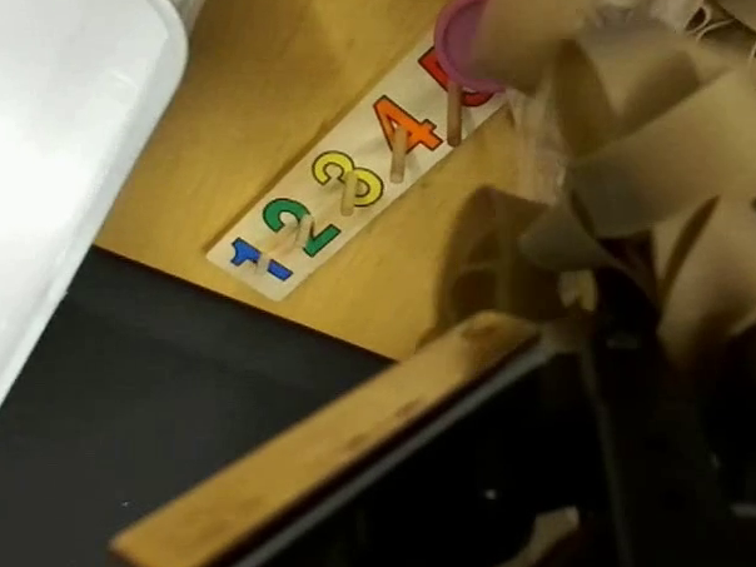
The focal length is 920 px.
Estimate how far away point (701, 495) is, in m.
0.088
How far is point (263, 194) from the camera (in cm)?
51.8
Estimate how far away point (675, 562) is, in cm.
7.8
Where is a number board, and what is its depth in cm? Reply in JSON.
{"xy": [292, 225], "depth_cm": 52.1}
